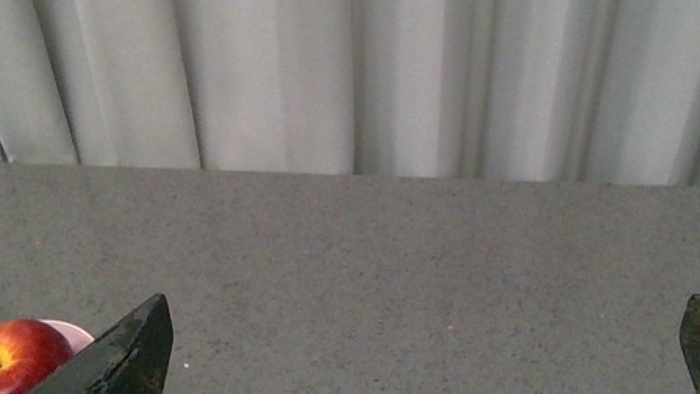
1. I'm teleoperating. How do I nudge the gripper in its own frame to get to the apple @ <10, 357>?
8.4 inches to the left, then 8.0 inches down, then 7.0 inches forward
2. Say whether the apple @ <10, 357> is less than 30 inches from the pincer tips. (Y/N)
Y
